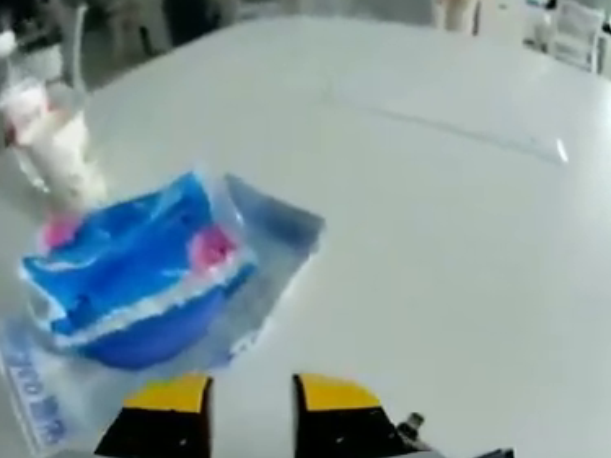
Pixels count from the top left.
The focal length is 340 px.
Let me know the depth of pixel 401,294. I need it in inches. 7.7
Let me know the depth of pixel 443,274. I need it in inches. 8.0
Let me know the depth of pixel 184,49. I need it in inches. 26.7
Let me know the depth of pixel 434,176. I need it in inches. 10.9
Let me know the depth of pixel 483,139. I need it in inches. 12.7
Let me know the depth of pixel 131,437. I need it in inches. 2.3
